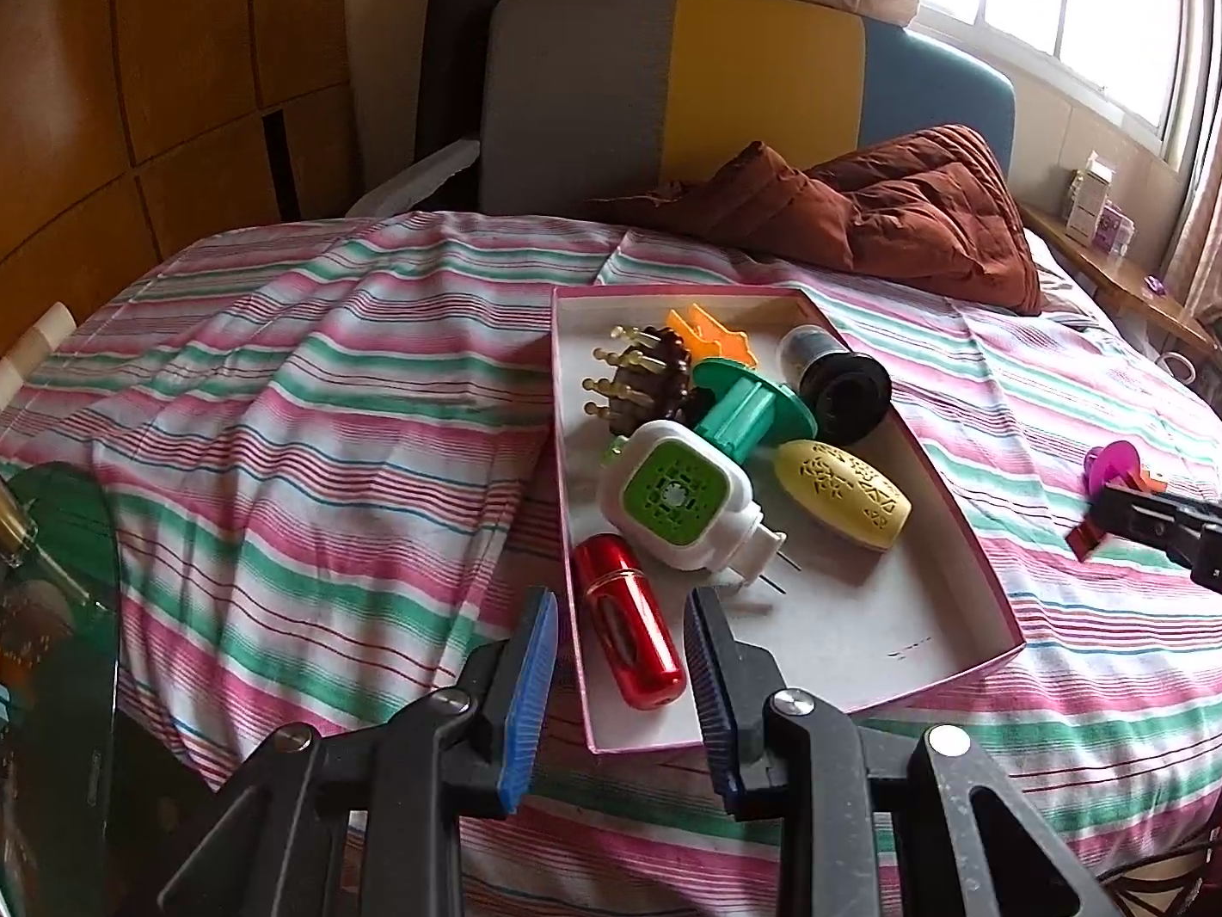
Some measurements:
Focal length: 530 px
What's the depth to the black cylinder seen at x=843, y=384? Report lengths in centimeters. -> 26.9 centimeters.
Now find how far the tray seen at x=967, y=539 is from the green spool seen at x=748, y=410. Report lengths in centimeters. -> 12.7 centimeters.
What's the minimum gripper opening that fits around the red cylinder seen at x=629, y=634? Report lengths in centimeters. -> 2.5 centimeters.
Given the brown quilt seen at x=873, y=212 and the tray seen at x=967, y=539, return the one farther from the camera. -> The brown quilt.
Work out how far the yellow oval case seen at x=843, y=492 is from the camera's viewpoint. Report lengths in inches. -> 9.1 inches.
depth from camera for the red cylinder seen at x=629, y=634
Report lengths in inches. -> 7.2 inches.
